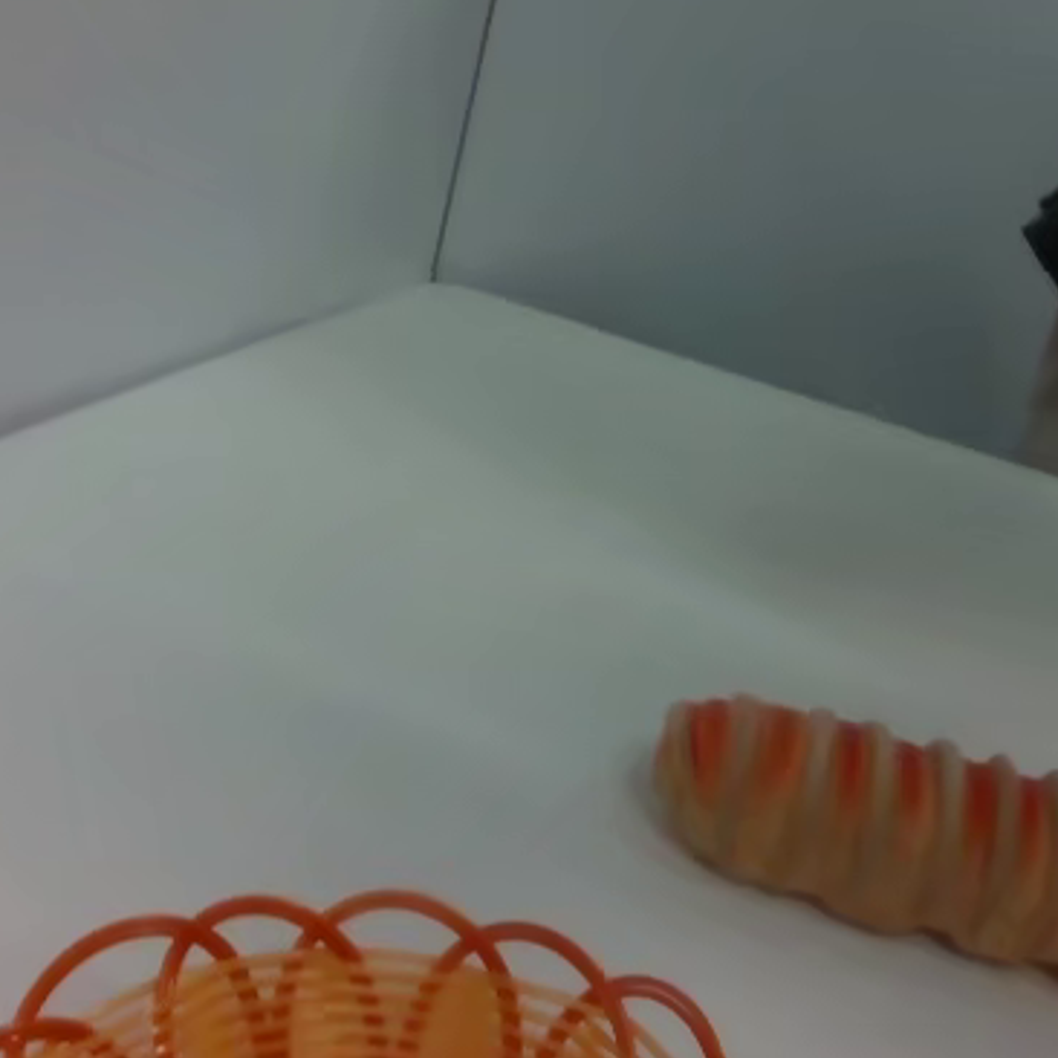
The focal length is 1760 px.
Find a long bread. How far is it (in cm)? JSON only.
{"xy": [929, 839], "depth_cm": 43.1}
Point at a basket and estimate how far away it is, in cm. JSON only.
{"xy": [328, 1047], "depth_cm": 32.6}
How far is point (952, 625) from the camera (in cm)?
62.8
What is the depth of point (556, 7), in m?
0.85
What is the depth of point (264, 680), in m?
0.50
